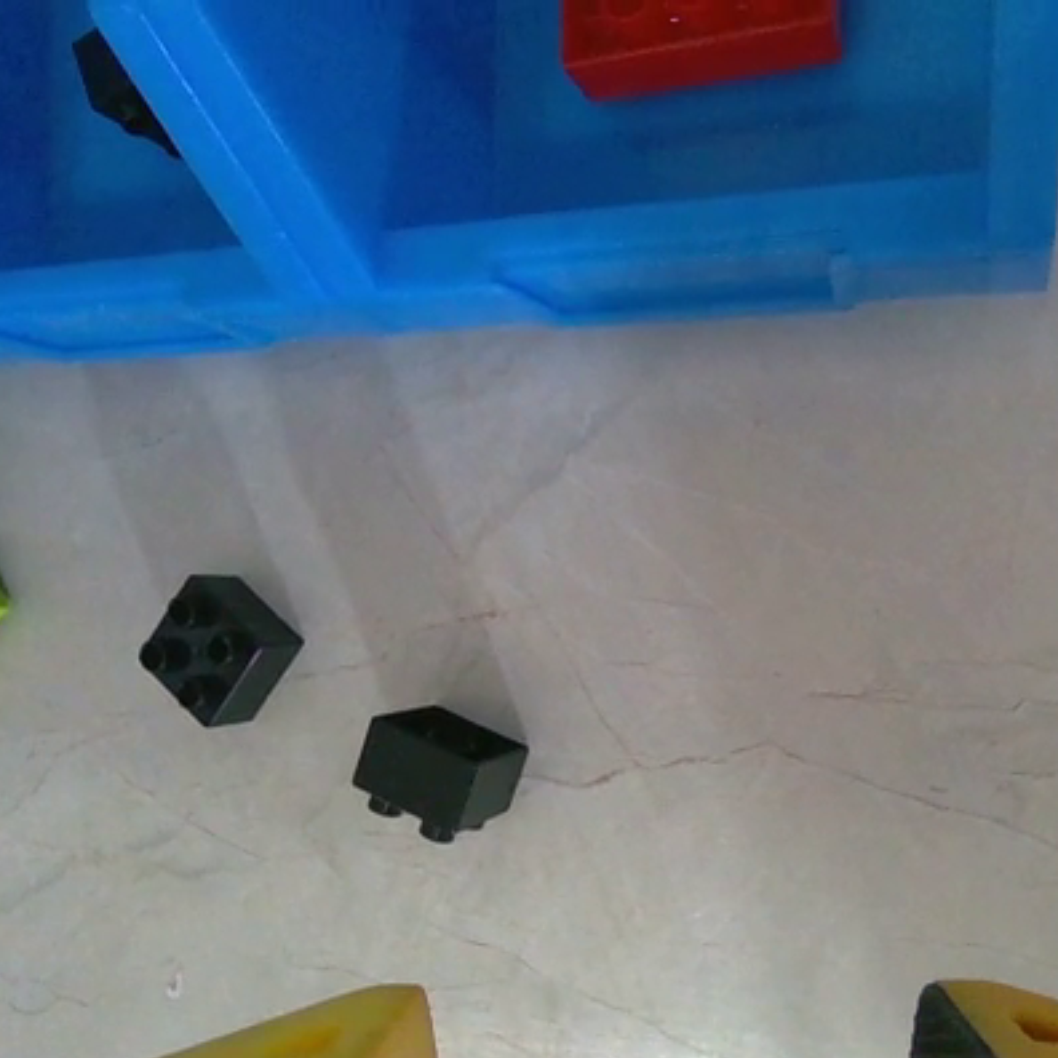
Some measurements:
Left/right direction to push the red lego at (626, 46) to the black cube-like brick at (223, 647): left.
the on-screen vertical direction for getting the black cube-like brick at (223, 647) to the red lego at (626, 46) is up
